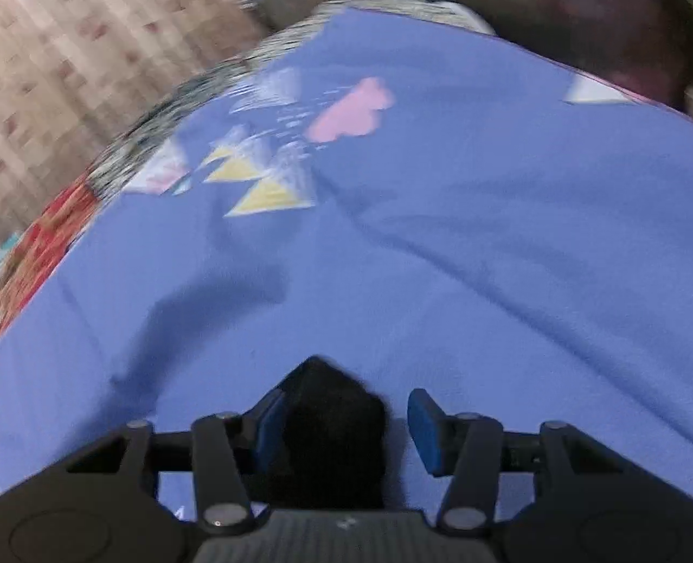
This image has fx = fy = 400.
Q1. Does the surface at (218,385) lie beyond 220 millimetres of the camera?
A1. yes

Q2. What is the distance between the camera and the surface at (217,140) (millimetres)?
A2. Approximately 450 millimetres.

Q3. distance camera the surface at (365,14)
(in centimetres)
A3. It's 48.0 centimetres away.

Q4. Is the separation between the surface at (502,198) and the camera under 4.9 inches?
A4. no

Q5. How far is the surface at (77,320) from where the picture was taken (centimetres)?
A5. Somewhere near 38.7 centimetres.

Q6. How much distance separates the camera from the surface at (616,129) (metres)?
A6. Approximately 0.281 metres.

